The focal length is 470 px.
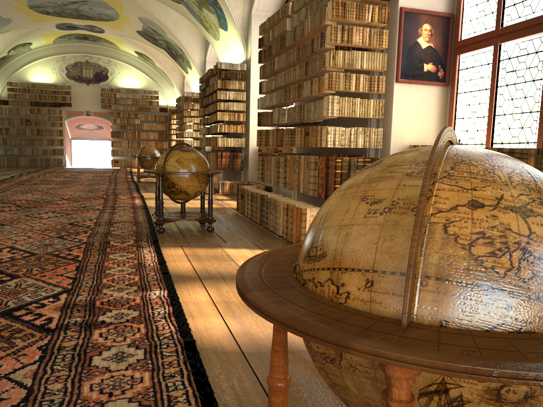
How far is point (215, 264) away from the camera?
218 inches

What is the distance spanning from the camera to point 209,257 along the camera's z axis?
19.3 ft

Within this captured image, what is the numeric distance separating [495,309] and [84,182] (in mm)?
17717

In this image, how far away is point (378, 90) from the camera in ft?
21.3

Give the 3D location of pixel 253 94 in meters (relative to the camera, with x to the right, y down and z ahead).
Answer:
(-0.53, -3.52, 13.92)

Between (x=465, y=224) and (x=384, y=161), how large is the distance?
0.36 m

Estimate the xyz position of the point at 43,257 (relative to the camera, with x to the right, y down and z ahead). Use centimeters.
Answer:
(-269, 53, 556)

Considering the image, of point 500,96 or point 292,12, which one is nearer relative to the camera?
point 500,96

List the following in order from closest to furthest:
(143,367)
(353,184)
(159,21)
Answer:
(353,184) → (143,367) → (159,21)

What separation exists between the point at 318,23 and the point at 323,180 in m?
2.22

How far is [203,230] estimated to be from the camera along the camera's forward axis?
310 inches

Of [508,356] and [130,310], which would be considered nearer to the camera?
[508,356]

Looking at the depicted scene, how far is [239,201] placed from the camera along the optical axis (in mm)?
9842

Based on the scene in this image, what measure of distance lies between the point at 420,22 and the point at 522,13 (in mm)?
1359

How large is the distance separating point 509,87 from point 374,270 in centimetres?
555

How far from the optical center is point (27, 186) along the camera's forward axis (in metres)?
14.7

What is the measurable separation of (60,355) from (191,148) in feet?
16.7

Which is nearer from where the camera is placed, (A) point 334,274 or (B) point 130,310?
(A) point 334,274

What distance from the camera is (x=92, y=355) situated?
300cm

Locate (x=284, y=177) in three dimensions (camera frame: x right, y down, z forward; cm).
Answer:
(23, -62, 816)

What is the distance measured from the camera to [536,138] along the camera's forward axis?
5.36m

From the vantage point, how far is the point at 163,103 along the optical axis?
1191 inches

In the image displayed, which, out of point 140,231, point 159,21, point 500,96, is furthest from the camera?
point 159,21
